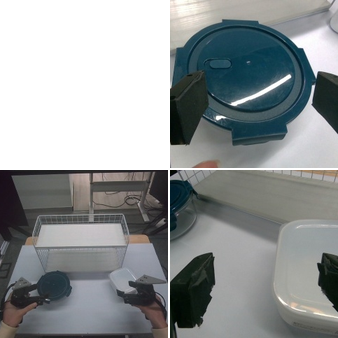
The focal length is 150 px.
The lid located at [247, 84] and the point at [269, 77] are 1.0 in apart.
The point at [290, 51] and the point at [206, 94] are 5.1 in apart.
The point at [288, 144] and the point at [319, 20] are 12.1 in apart.
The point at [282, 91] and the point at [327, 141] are 4.5 in apart.
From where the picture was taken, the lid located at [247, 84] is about 6.1 in away.
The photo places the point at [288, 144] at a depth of 7.8 in.
